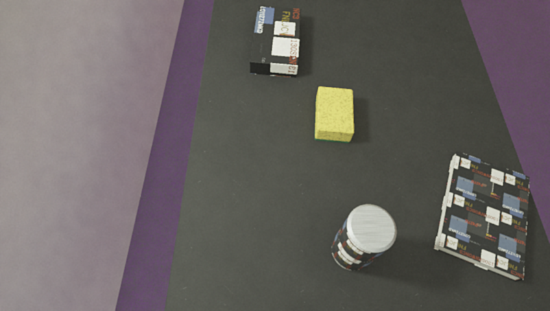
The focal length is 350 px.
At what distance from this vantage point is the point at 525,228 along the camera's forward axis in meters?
0.586

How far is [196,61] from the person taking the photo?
167.7 centimetres

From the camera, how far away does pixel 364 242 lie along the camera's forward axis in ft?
1.497

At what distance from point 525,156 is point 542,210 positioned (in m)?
0.244

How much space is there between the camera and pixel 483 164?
643 mm

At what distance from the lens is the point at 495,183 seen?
2.048ft

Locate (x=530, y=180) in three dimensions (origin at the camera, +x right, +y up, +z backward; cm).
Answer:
(104.2, -10.2, -143.9)

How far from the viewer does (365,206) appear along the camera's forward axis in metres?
0.481

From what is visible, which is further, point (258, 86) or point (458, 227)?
point (258, 86)

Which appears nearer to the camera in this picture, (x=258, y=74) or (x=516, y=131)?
(x=258, y=74)

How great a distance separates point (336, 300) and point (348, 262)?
0.065 m

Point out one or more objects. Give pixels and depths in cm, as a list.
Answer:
- box [275,41]: 74.8 cm
- book [484,216]: 59.2 cm
- sponge [334,115]: 65.7 cm
- can [363,237]: 46.0 cm

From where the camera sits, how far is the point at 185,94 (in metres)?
1.577

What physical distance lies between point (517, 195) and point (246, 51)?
59.3 centimetres

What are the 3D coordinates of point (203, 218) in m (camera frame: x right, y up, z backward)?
(-0.119, -0.104, -0.589)

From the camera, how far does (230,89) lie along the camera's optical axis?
0.726m

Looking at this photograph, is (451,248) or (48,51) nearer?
(451,248)

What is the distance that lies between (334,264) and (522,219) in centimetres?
32.9
